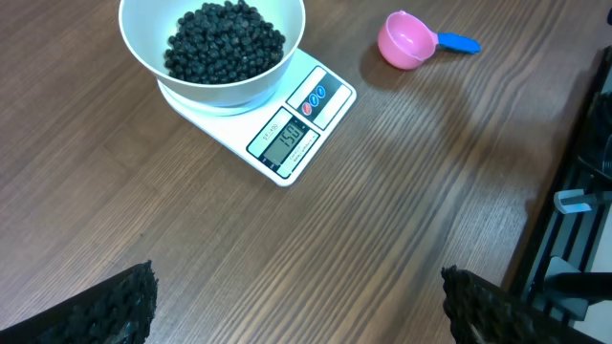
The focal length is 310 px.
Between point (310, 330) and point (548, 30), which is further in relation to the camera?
point (548, 30)

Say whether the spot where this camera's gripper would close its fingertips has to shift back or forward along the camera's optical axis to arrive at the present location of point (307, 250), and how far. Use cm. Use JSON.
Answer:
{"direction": "forward", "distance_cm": 22.9}

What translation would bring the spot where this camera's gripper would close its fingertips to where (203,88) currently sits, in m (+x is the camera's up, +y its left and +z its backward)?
(0.104, 0.086, -0.162)

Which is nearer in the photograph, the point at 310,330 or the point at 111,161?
the point at 310,330

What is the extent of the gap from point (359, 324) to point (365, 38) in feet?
1.161

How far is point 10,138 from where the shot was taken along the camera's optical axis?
327mm

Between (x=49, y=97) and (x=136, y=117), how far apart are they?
9.9 centimetres

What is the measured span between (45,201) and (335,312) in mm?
313

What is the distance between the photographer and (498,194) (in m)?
0.371

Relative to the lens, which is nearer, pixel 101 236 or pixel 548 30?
pixel 101 236

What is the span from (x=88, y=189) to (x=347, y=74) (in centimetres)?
32.4

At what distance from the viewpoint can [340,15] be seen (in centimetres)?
42.9

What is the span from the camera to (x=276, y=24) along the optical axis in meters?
0.346

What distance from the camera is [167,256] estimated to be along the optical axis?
1.008 feet

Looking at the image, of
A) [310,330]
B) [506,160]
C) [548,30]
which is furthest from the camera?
[548,30]

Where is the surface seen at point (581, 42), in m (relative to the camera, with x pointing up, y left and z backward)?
(0.199, -0.416, -0.466)

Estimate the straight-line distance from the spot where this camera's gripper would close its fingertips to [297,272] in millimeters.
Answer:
232

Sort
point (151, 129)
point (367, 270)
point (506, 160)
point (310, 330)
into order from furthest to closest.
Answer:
point (506, 160)
point (151, 129)
point (367, 270)
point (310, 330)

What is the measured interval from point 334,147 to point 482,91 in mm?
226

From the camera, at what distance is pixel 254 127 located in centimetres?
33.6

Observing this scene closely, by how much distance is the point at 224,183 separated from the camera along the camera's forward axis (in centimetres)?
33.7

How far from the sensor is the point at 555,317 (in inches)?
12.60

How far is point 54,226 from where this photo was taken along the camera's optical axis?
30.4 cm

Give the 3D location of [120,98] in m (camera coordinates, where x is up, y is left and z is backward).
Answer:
(0.086, 0.214, -0.354)

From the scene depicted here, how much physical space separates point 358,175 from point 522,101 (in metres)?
0.262

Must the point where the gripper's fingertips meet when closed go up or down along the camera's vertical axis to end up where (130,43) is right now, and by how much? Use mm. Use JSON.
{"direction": "up", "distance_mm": 145}

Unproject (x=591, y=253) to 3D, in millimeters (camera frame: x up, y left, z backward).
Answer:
(-90, -317, -343)
